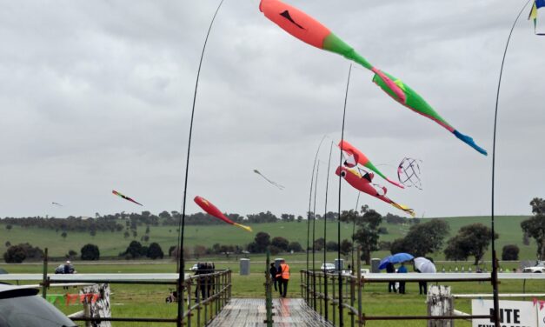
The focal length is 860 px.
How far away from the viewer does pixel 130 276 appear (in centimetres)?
4112

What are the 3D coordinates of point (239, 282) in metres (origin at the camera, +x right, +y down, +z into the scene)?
(-2.23, 8.01, 57.78)

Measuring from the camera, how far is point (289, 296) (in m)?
38.2

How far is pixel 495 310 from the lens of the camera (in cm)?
1227

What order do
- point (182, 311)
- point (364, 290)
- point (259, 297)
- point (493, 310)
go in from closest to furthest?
point (182, 311), point (493, 310), point (259, 297), point (364, 290)

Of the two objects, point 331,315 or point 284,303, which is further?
point 284,303

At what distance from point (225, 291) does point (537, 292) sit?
1917 cm

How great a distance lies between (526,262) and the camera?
236ft

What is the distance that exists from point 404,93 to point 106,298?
5479mm

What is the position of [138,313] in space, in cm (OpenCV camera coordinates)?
(-432, 483, 2758)

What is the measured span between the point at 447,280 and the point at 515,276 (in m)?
19.7

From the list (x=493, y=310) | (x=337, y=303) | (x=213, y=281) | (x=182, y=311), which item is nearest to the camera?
(x=182, y=311)

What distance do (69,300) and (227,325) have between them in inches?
645

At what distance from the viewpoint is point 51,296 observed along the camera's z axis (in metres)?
30.5

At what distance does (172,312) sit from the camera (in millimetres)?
27562

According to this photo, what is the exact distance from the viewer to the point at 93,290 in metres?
12.5

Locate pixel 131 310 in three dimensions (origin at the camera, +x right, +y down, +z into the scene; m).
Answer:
(-4.88, 5.08, 29.67)

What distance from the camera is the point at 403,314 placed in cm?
2656

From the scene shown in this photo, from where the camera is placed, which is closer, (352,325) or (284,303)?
(352,325)

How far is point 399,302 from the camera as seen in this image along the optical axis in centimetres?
3400

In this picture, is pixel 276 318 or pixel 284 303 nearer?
pixel 276 318

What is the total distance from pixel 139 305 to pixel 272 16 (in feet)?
72.6

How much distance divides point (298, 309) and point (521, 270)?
154ft
